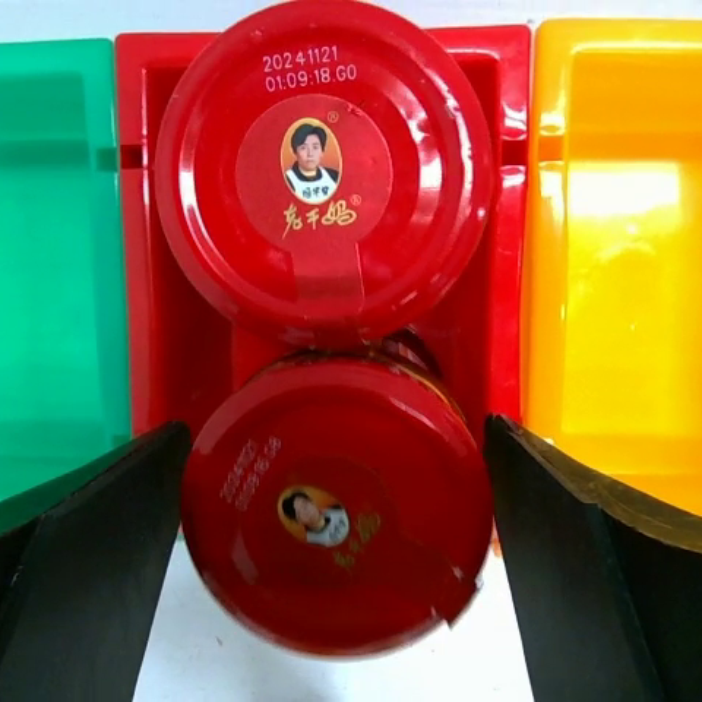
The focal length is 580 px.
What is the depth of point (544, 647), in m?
0.105
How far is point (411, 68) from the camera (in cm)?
10.7
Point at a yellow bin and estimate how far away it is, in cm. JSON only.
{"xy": [673, 291], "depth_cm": 23.5}
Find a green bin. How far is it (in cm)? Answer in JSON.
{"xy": [8, 373], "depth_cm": 26.3}
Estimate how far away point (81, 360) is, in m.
0.261
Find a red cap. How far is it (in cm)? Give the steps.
Location: (322, 168)
Endpoints: (154, 172), (493, 172)
Size in the image = 493 - 154 = 339 px
Physical size ≈ 6.6 cm
Depth = focal length · physical size / size in the image = 580 · 6.6 / 339 = 11.3 cm
